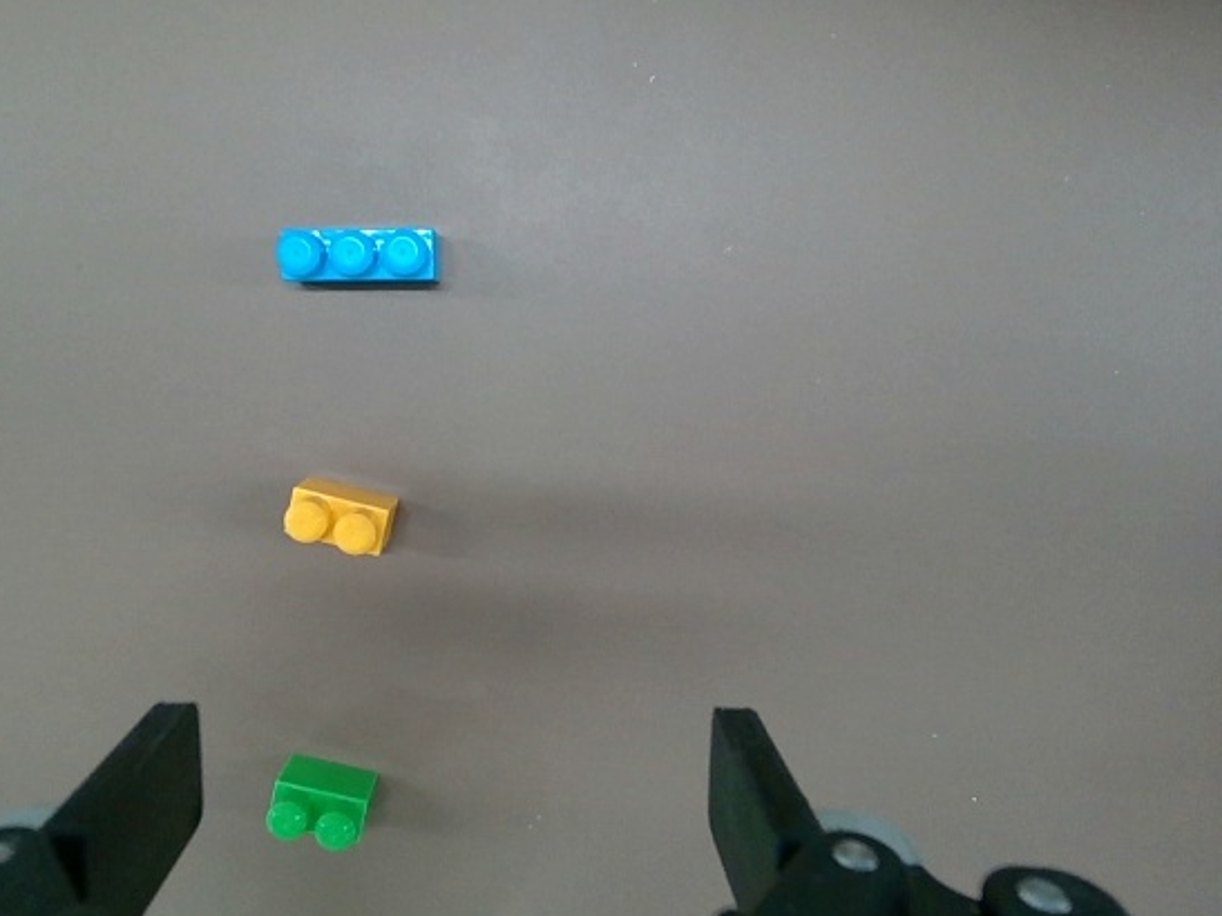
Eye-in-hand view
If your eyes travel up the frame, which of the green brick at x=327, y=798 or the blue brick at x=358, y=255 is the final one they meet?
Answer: the blue brick
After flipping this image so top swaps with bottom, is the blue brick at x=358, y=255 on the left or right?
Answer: left
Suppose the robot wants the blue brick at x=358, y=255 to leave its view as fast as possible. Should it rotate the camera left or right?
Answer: right
